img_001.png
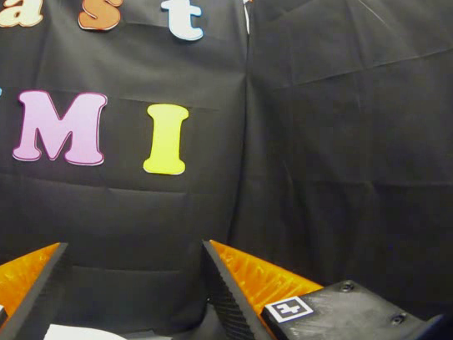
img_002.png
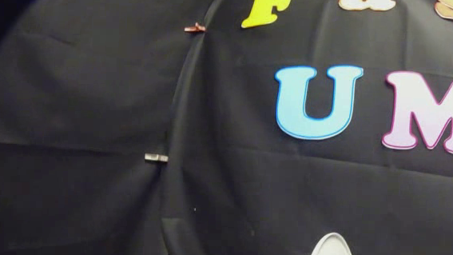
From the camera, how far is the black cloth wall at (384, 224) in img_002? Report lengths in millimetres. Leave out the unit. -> 661
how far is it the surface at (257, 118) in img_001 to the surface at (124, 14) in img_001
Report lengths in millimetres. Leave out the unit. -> 803
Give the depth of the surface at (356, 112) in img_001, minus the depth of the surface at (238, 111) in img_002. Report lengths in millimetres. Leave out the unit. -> -323
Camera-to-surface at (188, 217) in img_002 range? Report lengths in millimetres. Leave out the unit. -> 1134
